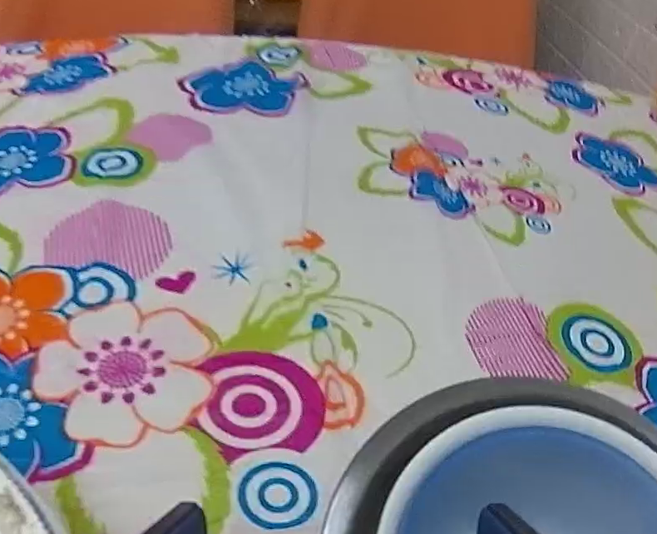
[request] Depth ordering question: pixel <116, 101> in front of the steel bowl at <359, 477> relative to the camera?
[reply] nope
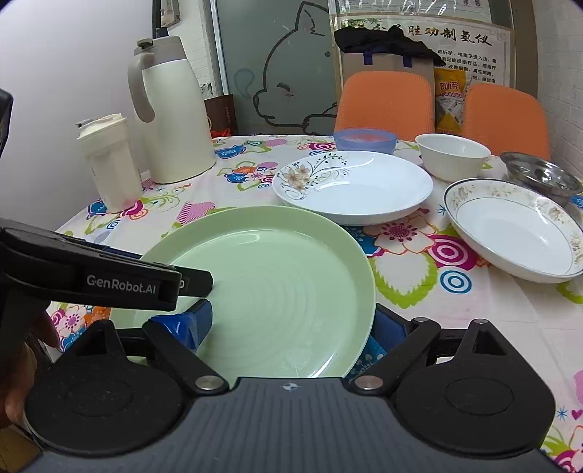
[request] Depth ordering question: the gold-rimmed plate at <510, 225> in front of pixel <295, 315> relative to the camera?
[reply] nope
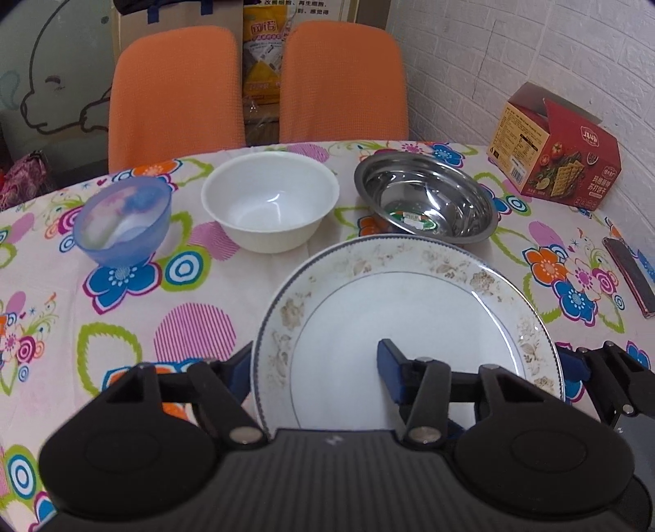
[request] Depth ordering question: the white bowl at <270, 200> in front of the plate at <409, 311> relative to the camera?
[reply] nope
